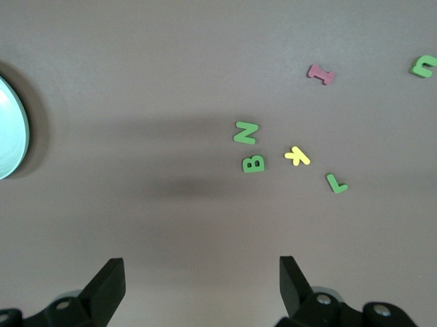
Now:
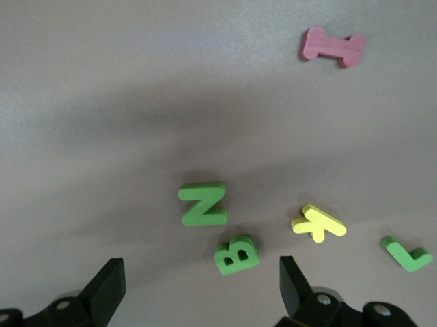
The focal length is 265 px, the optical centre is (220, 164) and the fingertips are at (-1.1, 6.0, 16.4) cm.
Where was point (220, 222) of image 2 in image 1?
[251, 142]
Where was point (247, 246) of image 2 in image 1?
[261, 159]
